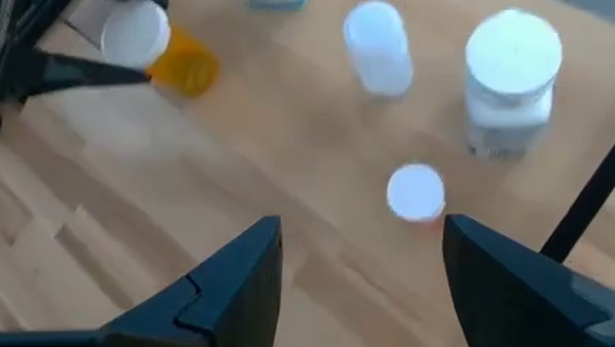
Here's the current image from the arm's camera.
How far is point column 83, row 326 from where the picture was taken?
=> Its depth is about 0.483 m.
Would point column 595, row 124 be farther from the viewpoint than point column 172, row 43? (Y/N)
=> N
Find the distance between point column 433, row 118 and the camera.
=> Looks like 0.277 m.
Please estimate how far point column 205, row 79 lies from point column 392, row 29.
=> About 0.148 m apart.
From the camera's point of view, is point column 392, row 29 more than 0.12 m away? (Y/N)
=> Y
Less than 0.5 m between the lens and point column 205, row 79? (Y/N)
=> Y
